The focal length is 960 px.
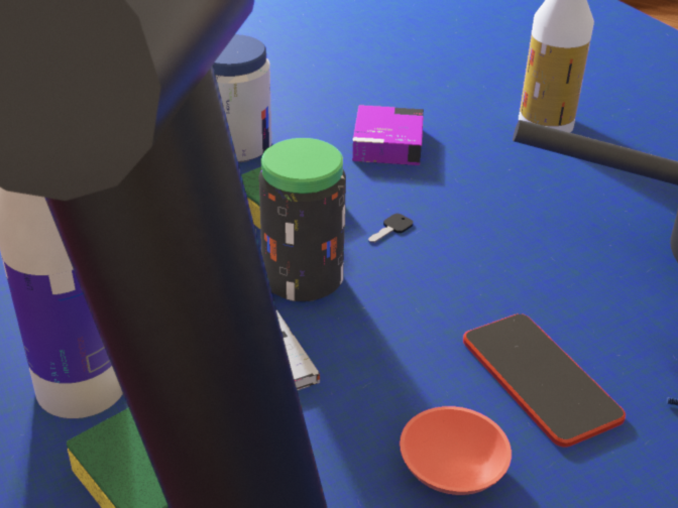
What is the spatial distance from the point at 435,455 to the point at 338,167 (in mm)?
255

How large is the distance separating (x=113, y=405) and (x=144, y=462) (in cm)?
10.2

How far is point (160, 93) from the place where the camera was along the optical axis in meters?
0.233

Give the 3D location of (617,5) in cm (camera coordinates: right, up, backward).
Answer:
(41.7, 37.2, -145.3)

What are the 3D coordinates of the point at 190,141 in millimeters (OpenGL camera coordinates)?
(-43, 32, -275)

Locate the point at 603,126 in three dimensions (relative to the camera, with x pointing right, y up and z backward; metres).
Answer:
(0.318, 0.153, -1.165)

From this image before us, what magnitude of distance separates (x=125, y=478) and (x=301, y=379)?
17.7 cm

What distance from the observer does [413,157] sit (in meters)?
1.081

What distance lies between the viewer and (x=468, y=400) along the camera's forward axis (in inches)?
31.49

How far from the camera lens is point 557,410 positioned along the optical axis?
78.2 centimetres

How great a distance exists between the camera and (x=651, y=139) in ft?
3.747

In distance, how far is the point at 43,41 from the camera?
0.756 ft

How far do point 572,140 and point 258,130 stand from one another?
1.136ft

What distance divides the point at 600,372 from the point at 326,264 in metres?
0.256

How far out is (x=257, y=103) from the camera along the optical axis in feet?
3.430

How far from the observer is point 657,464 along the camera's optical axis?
0.752 meters

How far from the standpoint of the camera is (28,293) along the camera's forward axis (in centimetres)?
69.5
